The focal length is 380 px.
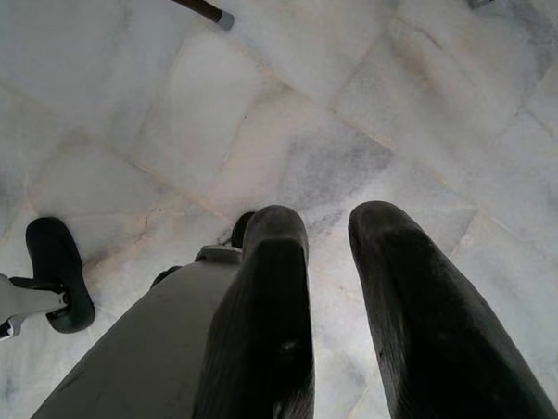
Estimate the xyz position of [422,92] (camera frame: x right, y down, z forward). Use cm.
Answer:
(24.7, -20.2, 63.5)

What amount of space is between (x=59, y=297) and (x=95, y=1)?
1.579ft

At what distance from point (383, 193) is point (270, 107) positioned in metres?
0.24

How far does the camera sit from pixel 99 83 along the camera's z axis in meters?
0.61

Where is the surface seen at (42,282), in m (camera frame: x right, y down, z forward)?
(-0.374, 0.115, 0.589)

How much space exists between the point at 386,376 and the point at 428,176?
0.62m

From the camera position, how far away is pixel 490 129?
2.114ft

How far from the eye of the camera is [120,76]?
0.62 meters

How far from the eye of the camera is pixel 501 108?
643 millimetres

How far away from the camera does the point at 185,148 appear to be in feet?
2.05

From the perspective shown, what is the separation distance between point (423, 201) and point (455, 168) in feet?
0.27

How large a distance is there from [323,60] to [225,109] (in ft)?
0.61

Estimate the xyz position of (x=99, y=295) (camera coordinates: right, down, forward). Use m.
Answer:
(-0.304, 0.146, 0.635)

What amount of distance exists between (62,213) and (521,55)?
2.728ft

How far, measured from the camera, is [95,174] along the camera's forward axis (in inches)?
24.54

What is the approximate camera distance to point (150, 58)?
0.61 meters

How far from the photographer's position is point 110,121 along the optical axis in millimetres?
620

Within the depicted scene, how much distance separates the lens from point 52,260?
23.64 inches
